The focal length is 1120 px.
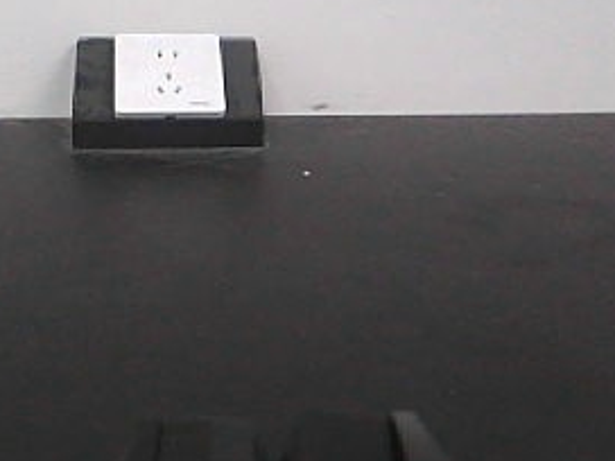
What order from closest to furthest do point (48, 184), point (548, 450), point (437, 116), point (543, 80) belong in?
point (548, 450), point (48, 184), point (437, 116), point (543, 80)

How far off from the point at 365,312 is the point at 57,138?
0.342m

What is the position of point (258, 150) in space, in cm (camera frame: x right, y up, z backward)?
(-3.5, 5.8, -80.1)

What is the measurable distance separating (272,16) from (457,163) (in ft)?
0.751

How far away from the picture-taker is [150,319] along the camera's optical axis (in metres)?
0.551

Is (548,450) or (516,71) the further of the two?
(516,71)

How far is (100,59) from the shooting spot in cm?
85.5

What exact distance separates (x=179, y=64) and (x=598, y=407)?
47.0 centimetres

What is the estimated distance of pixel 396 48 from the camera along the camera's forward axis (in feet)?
3.088

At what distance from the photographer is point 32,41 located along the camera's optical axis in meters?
0.892

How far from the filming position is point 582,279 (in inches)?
24.11

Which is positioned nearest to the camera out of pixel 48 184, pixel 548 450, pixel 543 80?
pixel 548 450

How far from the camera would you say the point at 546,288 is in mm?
602

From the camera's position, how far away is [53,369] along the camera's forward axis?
1.651 feet

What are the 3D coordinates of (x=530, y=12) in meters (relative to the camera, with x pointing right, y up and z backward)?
(0.188, 0.185, -0.946)

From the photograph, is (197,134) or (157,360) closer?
(157,360)

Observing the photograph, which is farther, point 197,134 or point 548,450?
point 197,134

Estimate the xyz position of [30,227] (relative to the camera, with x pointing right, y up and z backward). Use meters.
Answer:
(-0.165, 0.002, -0.658)

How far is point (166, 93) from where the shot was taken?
83.3 centimetres

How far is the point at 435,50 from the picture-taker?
94.7cm

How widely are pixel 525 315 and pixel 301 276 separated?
0.119 m

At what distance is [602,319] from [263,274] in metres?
0.177

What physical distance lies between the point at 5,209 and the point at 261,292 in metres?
0.195
